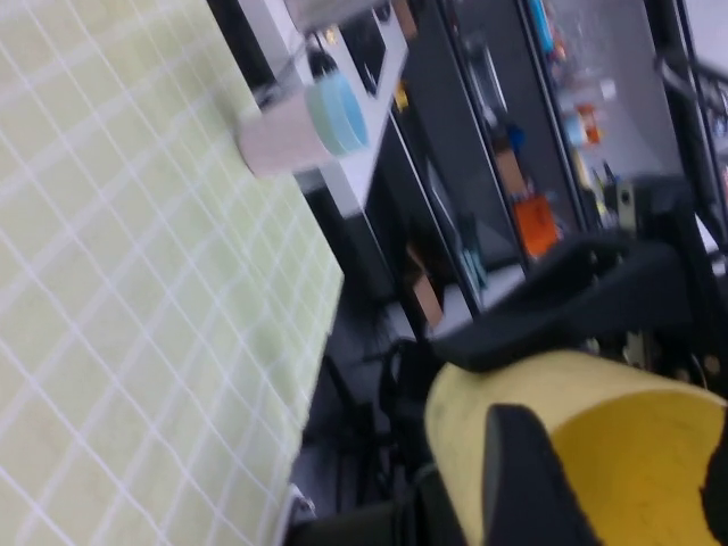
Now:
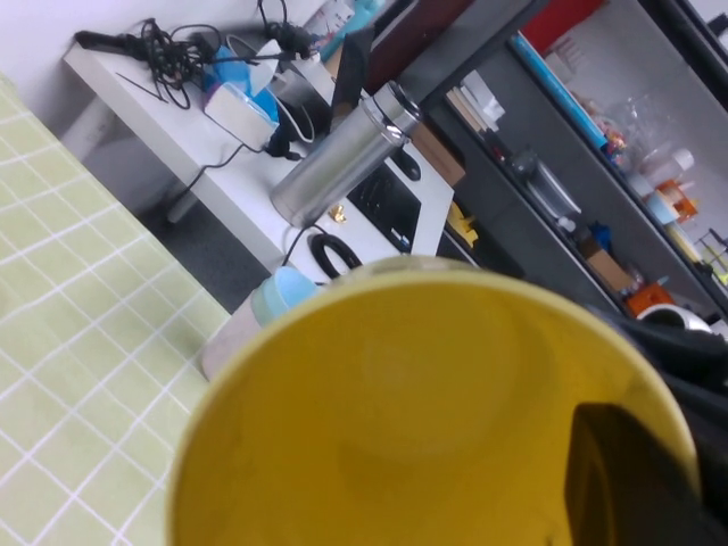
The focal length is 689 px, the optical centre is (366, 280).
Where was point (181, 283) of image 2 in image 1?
[223, 54]
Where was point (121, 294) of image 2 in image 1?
[183, 45]
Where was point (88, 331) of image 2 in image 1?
[163, 71]
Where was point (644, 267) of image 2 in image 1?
[538, 179]
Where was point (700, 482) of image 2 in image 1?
on the gripper
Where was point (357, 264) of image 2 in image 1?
hidden
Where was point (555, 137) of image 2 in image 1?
[509, 27]
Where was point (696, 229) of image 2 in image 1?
[594, 158]
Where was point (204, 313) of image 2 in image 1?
[238, 90]
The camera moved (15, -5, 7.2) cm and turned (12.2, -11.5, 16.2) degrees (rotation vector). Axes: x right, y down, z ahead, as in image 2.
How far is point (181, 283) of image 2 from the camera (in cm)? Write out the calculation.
Match in image 1: (223, 54)
Lens distortion: small
Corrected for the turn = (223, 54) rotated by (-12.2, 11.5, -16.2) degrees = (331, 237)
Disparity in x = 331 - 181 = 150 px
Pixels from centre = 331 - 366 = -35 px
Depth = (focal length × move right - pixels from centre × move ahead) / disparity = (689 × 15 - (-35) × 7.2) / 150 = (10335 - (-252)) / 150 = 10587 / 150 = 70.6 cm
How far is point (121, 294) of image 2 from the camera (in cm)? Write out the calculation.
Match in image 1: (183, 45)
Lens distortion: small
Corrected for the turn = (183, 45) rotated by (-12.2, 11.5, -16.2) degrees = (295, 240)
Disparity in x = 295 - 121 = 174 px
Pixels from centre = 295 - 366 = -71 px
Depth = (focal length × move right - pixels from centre × move ahead) / disparity = (689 × 15 - (-71) × 7.2) / 174 = (10335 - (-511.2)) / 174 = 10846.2 / 174 = 62.3 cm
